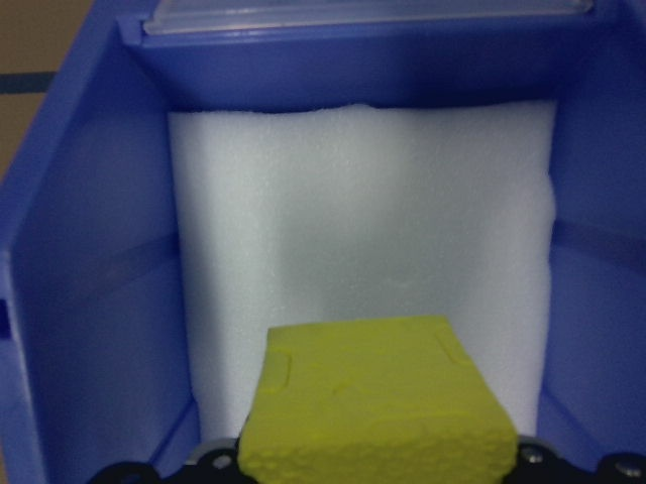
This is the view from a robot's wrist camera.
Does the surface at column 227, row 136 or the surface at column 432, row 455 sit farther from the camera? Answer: the surface at column 227, row 136
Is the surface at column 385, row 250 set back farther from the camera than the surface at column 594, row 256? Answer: yes
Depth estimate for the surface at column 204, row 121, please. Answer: roughly 20.3 cm
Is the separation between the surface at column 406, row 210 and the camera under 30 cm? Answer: yes
